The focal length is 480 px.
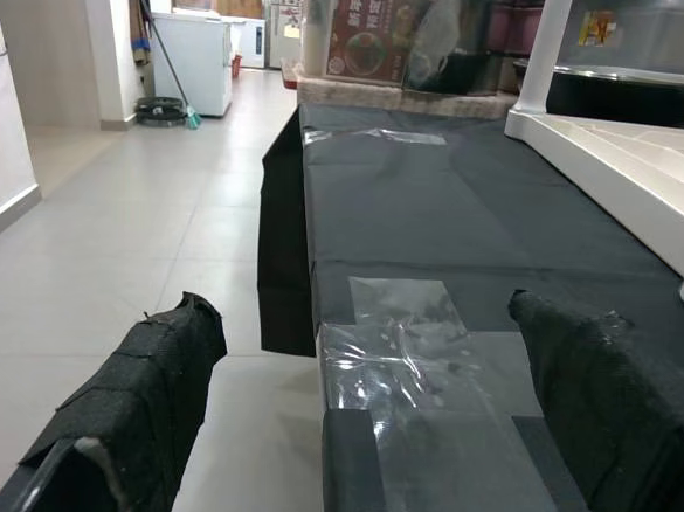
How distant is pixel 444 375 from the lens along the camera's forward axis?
20.5cm

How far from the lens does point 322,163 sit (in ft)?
1.552

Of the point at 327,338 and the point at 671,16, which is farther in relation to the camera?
the point at 671,16

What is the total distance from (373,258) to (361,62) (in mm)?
920

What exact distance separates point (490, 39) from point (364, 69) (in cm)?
32.3

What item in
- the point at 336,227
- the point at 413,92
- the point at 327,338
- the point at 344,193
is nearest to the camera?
the point at 327,338

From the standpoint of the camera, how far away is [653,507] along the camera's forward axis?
64 mm

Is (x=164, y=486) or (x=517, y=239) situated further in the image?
(x=517, y=239)

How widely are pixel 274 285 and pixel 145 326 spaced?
2.800 ft

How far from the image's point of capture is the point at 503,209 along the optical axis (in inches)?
15.88

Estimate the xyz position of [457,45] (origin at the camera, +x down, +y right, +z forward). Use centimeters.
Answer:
(-48.1, 26.5, 111.1)

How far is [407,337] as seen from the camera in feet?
0.748

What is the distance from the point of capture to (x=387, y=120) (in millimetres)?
677

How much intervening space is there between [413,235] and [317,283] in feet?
0.320

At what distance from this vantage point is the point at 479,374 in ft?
0.678

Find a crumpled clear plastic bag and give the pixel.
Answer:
(412, 345)

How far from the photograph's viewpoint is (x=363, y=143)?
1.818 ft

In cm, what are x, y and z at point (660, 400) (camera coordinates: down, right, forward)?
(1.9, 4.2, 6.3)
